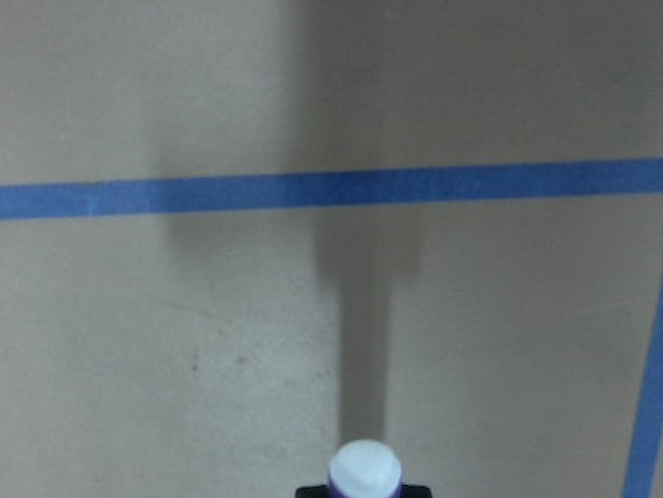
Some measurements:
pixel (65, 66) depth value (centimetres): 18.0
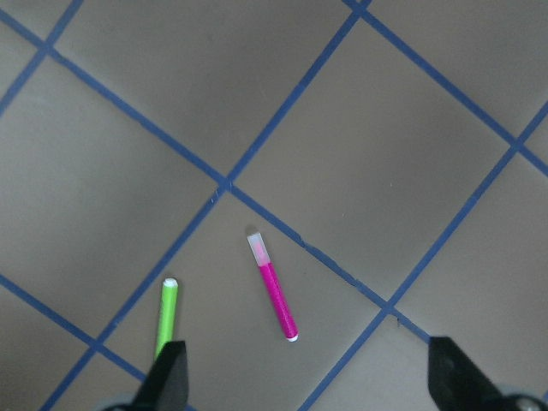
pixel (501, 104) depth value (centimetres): 44.7
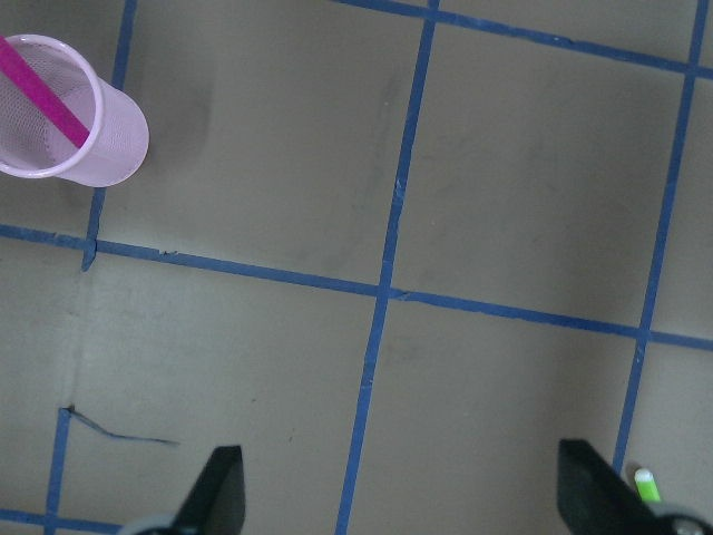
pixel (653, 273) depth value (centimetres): 46.1
